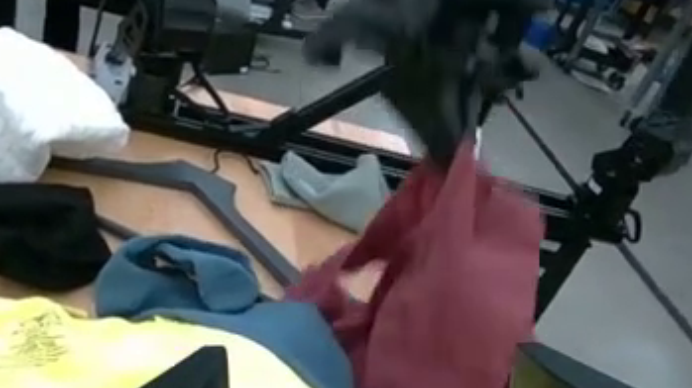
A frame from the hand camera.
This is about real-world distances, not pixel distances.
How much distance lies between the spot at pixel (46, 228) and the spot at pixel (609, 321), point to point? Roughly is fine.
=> About 2.55 m.
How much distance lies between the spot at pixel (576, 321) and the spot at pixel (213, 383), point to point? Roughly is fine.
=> About 2.65 m.
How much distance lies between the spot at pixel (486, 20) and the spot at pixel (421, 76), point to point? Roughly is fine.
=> About 0.06 m.
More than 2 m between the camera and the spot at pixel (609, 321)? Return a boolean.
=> True
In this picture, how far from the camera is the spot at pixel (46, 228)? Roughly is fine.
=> About 0.48 m.
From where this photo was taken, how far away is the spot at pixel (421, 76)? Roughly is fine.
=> About 0.40 m.
